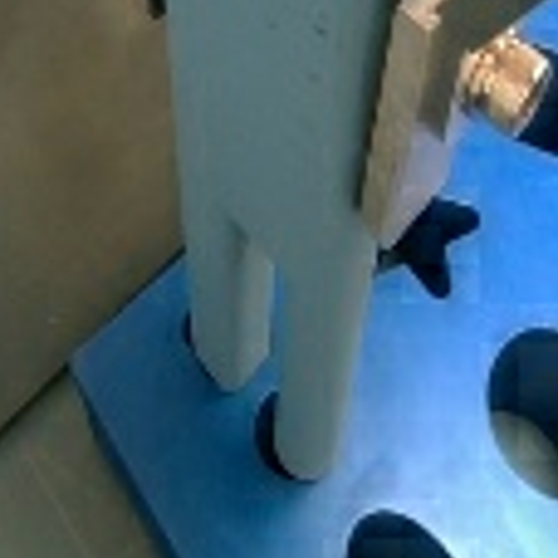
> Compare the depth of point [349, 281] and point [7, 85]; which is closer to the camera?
Point [349, 281].
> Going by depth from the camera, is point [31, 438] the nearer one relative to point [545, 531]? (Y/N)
N.
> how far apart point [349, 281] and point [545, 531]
105 millimeters.
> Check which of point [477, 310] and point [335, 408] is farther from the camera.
Point [477, 310].
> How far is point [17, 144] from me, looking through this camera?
269 millimeters.
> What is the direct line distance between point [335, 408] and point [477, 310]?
77 millimeters.
